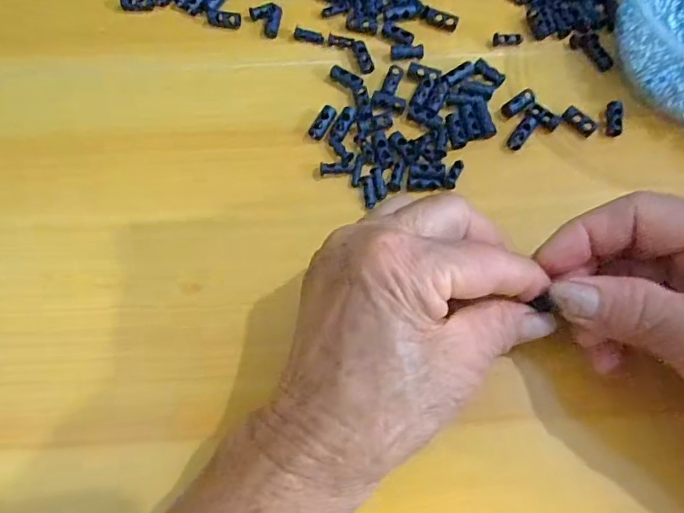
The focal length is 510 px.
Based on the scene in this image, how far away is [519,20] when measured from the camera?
0.976ft

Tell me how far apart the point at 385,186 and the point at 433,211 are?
0.212ft

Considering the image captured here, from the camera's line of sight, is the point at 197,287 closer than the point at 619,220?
No

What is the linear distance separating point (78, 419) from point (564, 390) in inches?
8.08

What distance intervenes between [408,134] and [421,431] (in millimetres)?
156

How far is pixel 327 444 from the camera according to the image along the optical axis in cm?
15.9

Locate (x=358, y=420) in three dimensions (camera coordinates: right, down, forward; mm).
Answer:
(5, 51, 158)

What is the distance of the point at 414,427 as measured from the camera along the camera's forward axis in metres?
0.166

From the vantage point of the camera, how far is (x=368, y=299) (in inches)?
6.54

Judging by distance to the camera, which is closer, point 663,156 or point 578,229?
point 578,229

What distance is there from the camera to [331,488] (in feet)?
0.524

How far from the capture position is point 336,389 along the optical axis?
0.530 ft

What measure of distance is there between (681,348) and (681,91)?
153 millimetres

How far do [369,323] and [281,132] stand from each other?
5.61 inches

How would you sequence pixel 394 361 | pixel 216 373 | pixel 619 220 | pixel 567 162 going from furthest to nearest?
pixel 567 162 > pixel 216 373 > pixel 619 220 > pixel 394 361

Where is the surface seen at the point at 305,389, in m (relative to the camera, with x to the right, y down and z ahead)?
(-0.012, 0.043, 0.166)

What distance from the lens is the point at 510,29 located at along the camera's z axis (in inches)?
11.63

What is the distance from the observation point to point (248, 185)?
255 mm

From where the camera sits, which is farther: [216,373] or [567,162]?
[567,162]

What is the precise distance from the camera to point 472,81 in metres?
0.276

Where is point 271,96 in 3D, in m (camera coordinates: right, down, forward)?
(-0.038, -0.088, 0.279)

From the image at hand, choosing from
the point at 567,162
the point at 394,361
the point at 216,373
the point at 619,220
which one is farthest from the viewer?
the point at 567,162

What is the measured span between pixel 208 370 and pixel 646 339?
17.5 centimetres
